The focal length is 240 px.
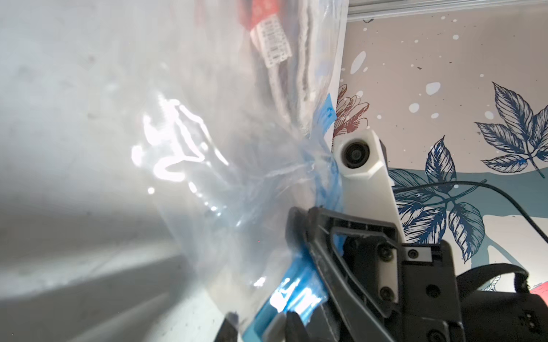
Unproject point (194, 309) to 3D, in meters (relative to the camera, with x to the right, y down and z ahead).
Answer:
(-0.037, 0.060, 0.108)

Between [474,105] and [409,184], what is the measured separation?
22.9 cm

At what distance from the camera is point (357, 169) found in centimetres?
18.7

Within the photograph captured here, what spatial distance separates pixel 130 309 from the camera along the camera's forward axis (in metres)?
0.073

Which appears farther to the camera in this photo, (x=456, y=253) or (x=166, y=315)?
(x=456, y=253)

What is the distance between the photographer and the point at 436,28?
68.9 cm

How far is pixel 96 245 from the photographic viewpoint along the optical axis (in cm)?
6.0

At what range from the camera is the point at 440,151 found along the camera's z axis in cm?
63.8

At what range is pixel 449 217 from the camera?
61.5cm

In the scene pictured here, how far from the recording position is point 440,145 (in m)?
0.640

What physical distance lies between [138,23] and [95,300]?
0.224 feet

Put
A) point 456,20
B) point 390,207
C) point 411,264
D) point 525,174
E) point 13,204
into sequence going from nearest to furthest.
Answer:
point 13,204 → point 411,264 → point 390,207 → point 525,174 → point 456,20

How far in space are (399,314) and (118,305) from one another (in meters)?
0.130

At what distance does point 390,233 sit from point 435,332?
49mm

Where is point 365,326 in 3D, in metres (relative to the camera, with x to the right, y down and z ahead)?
(0.047, 0.075, 0.125)

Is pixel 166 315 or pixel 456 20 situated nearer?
pixel 166 315

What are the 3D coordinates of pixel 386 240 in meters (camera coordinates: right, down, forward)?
(0.063, 0.037, 0.142)

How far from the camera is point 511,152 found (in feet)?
1.938

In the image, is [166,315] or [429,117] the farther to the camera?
[429,117]

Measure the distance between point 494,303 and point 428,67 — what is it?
664mm

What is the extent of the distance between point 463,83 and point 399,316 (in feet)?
2.329

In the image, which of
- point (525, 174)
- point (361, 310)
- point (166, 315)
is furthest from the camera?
point (525, 174)

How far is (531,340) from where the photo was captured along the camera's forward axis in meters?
0.150
